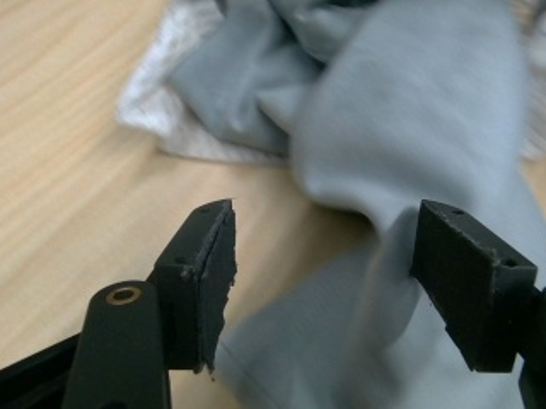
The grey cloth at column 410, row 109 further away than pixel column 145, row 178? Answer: nope
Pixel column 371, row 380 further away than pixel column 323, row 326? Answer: nope
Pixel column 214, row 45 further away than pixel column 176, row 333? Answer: yep
